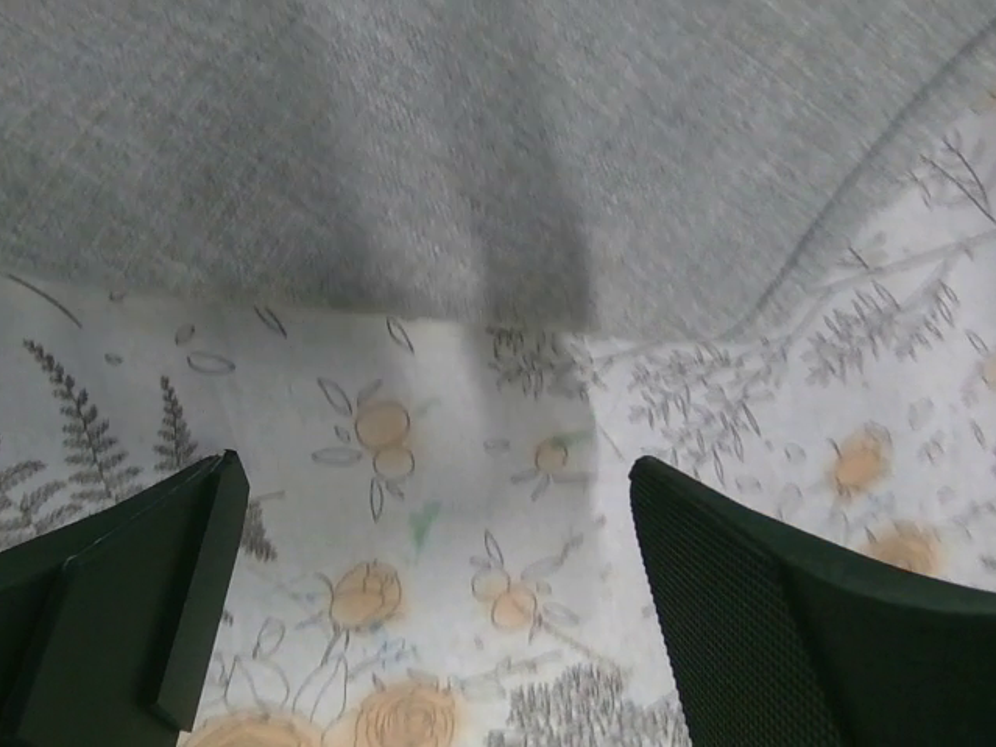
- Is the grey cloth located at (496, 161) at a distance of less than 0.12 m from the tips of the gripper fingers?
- Yes
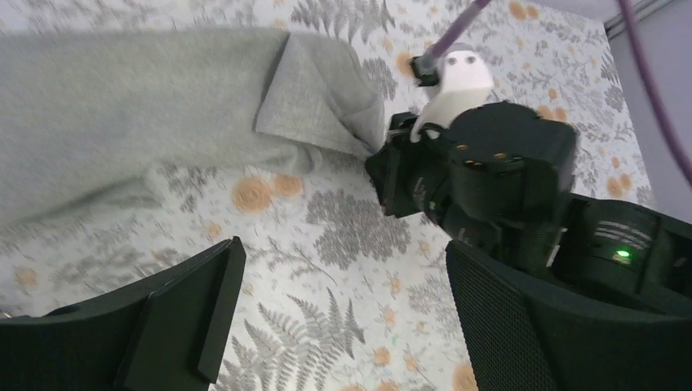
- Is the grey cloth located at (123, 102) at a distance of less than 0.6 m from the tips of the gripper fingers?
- Yes
